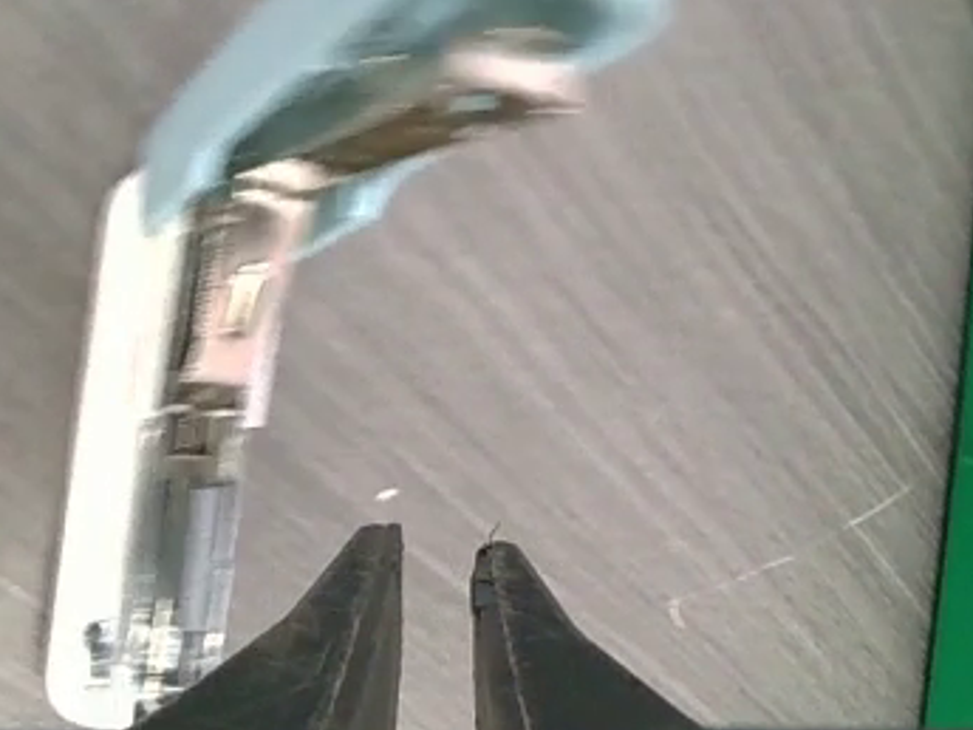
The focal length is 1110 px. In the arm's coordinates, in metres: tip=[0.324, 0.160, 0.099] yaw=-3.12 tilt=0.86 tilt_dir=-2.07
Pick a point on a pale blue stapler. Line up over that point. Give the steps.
Pale blue stapler: pixel (453, 15)
Where the gripper would land: (227, 459)
Gap right in the picture: about -0.011 m (measured in the arm's xy plane; from this camera angle, the point appears right of the landing spot)
Gap up in the picture: about 0.065 m
Picture right, in the arm's axes = (cos(yaw), sin(yaw)) = (cos(-3.12), sin(-3.12)) = (-1.000, -0.022)
Picture up, in the arm's axes = (-sin(yaw), cos(yaw)) = (0.022, -1.000)
Move = gap right * picture right + gap up * picture up = -0.011 * (-1.000, -0.022) + 0.065 * (0.022, -1.000) = (0.012, -0.065) m
Target = tip + move = (0.324, 0.160) + (0.012, -0.065) = (0.336, 0.095) m
Length of the move = sqrt(0.012^2 + (-0.065)^2) = 0.066 m
Already lined up (within 0.02 m)? 0.066 >= 0.02, so no
